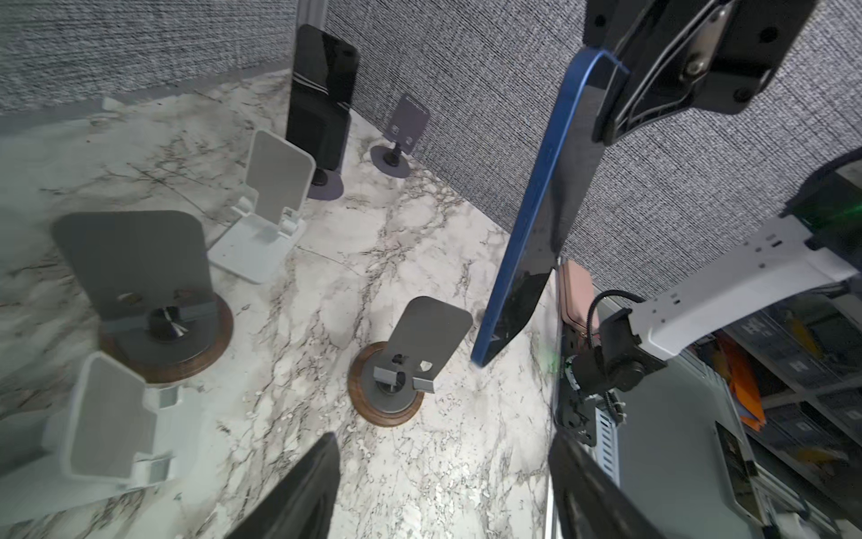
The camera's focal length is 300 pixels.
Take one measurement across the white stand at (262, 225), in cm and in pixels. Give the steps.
True size ≈ 14.9 cm
Edges: (242, 277), (294, 145)
Size in pixels = √((294 − 242)² + (277 − 145)²) = 142 px
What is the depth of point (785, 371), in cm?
189.9
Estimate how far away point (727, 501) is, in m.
0.558
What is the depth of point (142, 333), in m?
0.264
